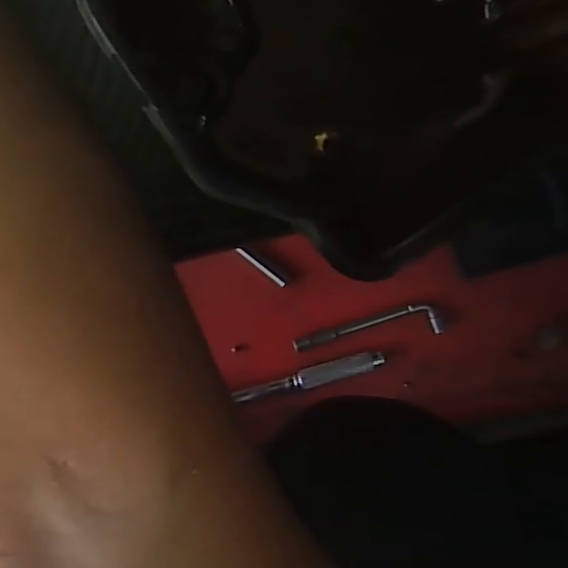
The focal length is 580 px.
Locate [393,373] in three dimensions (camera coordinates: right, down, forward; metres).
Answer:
(0.086, 0.070, 0.450)

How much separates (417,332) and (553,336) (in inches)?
3.87

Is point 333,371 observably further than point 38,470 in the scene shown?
Yes

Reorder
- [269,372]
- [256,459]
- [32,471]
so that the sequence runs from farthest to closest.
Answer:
[269,372] → [256,459] → [32,471]

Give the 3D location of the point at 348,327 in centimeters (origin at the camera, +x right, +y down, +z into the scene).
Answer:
(5.1, 3.4, 44.9)

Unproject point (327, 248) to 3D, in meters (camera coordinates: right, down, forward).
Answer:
(0.034, -0.028, 0.455)

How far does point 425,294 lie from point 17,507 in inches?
14.59

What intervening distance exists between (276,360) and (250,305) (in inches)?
1.86

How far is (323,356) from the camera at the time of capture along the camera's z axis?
1.470 ft

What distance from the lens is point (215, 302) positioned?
1.485ft

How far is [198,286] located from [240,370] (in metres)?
0.073

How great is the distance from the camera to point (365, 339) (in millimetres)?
449

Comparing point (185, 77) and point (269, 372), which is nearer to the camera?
point (185, 77)

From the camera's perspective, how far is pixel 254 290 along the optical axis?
1.476 feet

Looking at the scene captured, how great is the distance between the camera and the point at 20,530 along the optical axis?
0.119m

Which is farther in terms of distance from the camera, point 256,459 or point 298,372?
point 298,372

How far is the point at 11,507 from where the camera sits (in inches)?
4.71

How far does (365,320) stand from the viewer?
451 millimetres

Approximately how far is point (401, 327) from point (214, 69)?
31.2 centimetres

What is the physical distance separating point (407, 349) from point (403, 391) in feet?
0.118

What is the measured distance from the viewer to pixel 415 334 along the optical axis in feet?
1.468

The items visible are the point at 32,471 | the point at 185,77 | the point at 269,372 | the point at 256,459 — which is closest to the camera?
the point at 32,471

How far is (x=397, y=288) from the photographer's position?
17.71 inches
